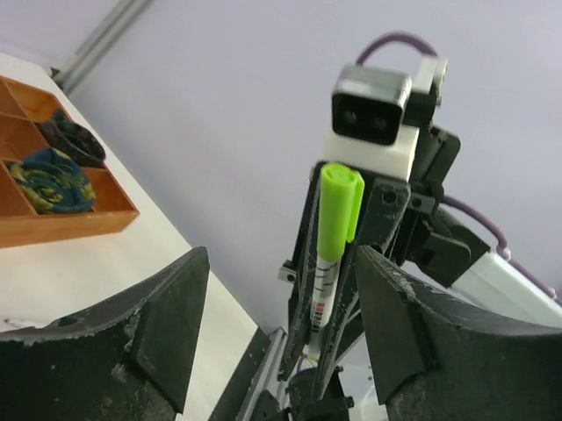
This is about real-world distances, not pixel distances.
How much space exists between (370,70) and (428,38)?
549 mm

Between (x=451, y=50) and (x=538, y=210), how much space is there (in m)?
0.34

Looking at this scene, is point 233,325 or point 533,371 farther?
point 233,325

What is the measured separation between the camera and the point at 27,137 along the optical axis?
1.525 feet

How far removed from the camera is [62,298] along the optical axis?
1.246 feet

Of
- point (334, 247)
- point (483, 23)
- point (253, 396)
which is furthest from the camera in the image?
point (483, 23)

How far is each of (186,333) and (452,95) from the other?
0.68 m

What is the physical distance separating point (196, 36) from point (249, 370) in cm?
65.8

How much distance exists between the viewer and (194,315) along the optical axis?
0.402 ft

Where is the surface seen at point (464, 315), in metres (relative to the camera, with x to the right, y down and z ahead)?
(0.039, 0.023, 0.075)

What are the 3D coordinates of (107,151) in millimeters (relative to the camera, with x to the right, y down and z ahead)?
(-355, -117, 677)

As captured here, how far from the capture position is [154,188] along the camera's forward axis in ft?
2.50

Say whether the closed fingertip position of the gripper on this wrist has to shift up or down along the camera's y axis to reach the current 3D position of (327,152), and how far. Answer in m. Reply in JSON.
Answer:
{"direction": "up", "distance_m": 0.057}

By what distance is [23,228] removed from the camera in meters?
0.36

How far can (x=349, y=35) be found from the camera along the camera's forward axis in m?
0.66

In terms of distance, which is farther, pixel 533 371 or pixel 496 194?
pixel 496 194

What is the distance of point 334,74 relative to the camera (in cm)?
67.1

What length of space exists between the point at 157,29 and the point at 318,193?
2.284 feet

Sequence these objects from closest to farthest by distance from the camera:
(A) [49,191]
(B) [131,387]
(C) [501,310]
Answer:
(B) [131,387] → (C) [501,310] → (A) [49,191]

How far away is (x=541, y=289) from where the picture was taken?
393 mm

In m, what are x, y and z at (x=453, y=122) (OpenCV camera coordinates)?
(0.316, -0.166, 0.644)

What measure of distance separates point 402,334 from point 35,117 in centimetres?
67.0

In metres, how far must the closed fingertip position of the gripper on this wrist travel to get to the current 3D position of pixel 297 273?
0.09

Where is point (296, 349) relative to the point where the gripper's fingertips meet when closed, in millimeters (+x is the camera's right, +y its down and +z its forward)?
(7, 50, 20)

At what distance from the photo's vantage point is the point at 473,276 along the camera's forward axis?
0.33m

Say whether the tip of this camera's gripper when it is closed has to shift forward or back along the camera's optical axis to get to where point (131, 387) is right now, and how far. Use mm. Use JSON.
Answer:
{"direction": "back", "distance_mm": 76}

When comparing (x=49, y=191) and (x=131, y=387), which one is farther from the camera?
(x=49, y=191)
